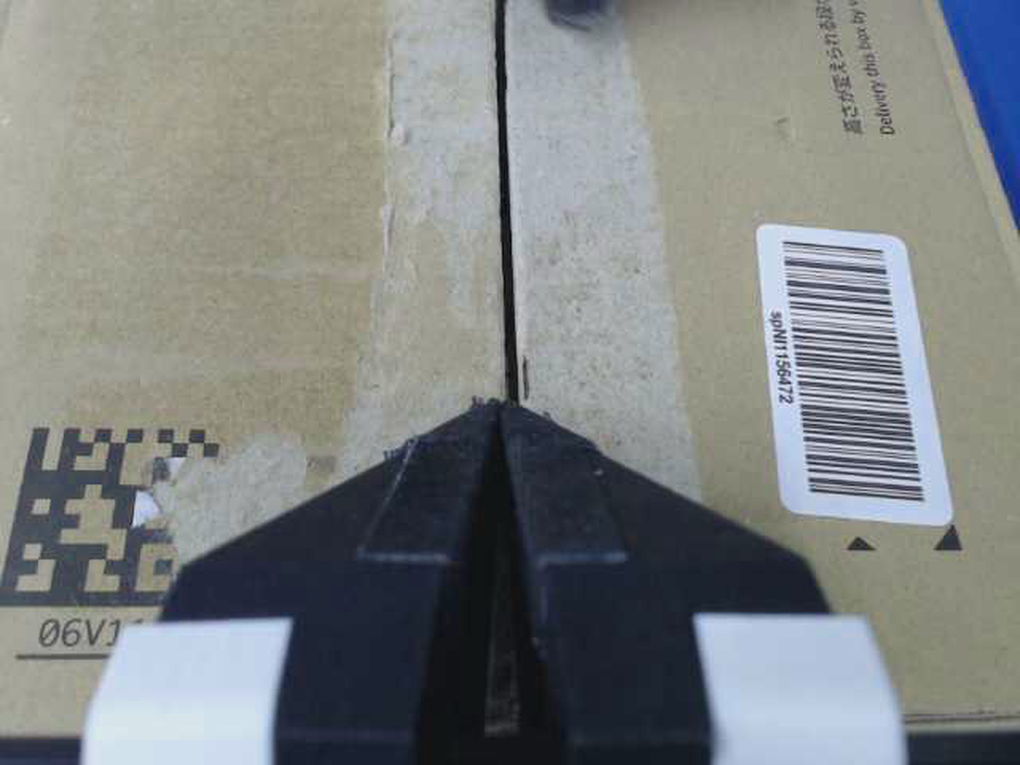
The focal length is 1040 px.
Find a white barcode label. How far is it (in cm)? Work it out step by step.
Pixel: (845, 376)
Endpoints: (770, 384), (928, 368)
Size in the image = sqrt((928 - 770)^2 + (384 - 368)^2) = 159 px
Actual size: about 2.9 cm
Depth = focal length * actual size / size in the image = 1040 * 2.9 / 159 = 19.0 cm
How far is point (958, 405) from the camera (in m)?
0.178
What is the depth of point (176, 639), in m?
0.082
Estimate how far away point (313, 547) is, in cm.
10.0
